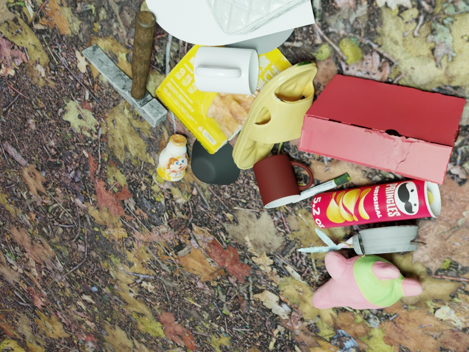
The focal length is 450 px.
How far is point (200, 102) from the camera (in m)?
0.78
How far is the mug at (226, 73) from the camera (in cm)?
72.9
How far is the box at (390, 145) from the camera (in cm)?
69.1
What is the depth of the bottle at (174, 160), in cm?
98.1
